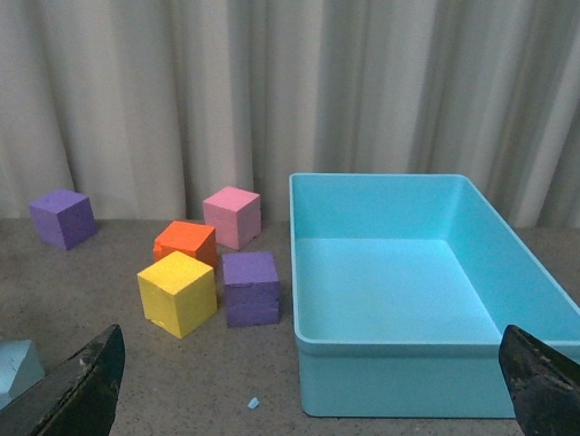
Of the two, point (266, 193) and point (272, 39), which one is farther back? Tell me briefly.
Of point (266, 193) and point (272, 39), the one with the larger depth is point (266, 193).
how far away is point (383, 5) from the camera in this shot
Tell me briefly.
From where the picture was taken, point (383, 5) is about 63.2 centimetres away.
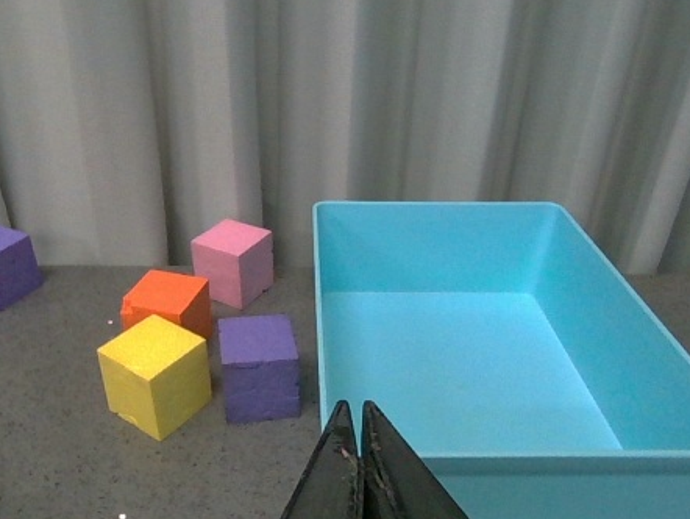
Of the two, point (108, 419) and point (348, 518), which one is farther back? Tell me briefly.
Of point (108, 419) and point (348, 518), the one with the larger depth is point (108, 419).
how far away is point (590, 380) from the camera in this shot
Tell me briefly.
From where the picture was taken, point (590, 380) is about 53.1 centimetres away.
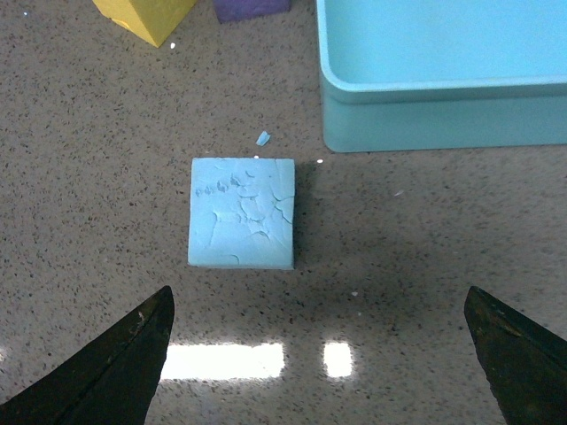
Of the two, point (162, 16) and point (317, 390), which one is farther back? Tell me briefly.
Of point (162, 16) and point (317, 390), the one with the larger depth is point (162, 16).
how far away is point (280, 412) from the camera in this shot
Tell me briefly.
From where the picture was taken, point (280, 412) is about 22.3 centimetres away.
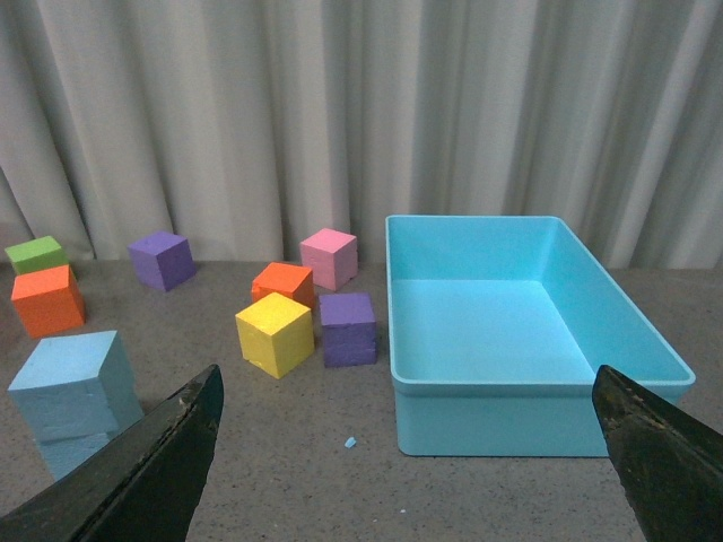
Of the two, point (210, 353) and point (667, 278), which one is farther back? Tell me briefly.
Of point (210, 353) and point (667, 278), the one with the larger depth is point (667, 278).
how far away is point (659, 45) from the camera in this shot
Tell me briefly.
From where the picture was taken, point (659, 45) is about 59.5 centimetres away.
